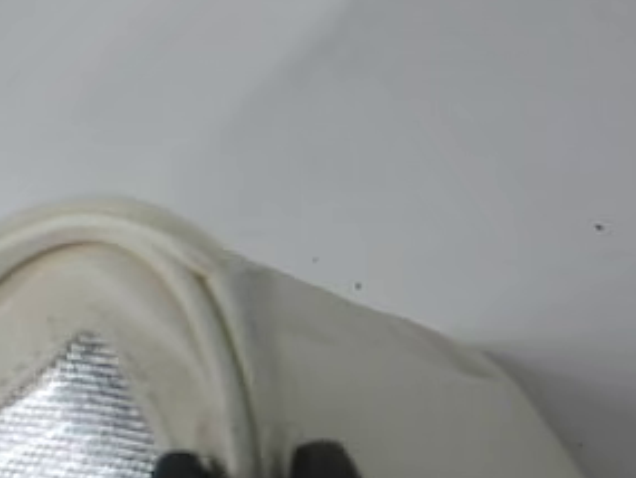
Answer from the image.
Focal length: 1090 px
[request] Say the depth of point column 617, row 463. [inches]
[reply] 8.6 inches.
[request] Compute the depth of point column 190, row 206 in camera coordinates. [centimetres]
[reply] It's roughly 28.9 centimetres from the lens.
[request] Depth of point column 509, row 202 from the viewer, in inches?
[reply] Point column 509, row 202 sits about 9.6 inches away.
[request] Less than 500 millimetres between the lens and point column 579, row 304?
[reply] Yes
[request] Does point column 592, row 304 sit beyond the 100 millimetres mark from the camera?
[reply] Yes
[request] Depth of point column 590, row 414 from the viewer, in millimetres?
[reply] Somewhere near 223 millimetres.
